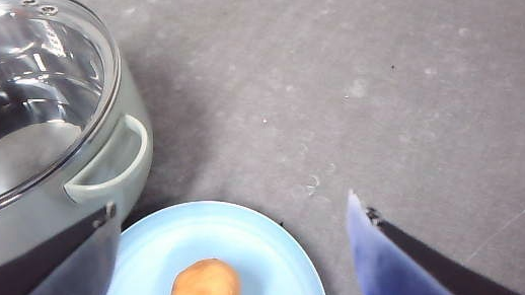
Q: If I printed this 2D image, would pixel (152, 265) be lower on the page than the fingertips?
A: Yes.
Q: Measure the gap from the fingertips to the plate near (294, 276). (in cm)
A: Straight-line range from the fingertips to the plate near (294, 276): 27 centimeters.
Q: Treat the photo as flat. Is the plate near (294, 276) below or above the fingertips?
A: The plate near (294, 276) appears below the fingertips in the photo.
